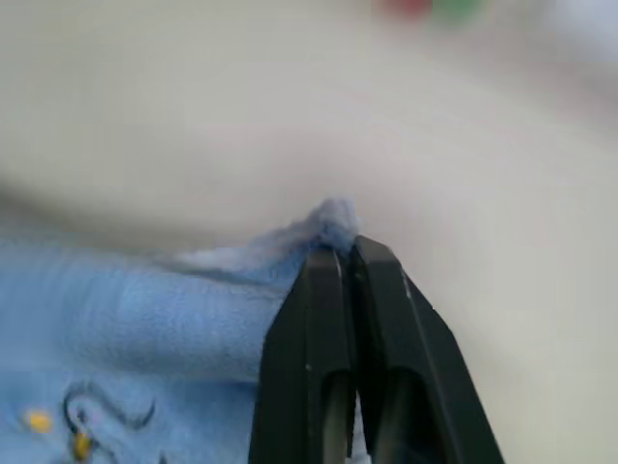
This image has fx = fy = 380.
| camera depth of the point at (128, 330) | 10.5 cm |
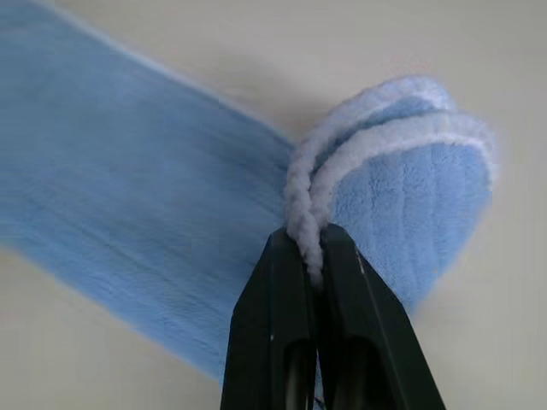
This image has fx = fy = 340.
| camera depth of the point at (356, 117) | 8.5 cm |
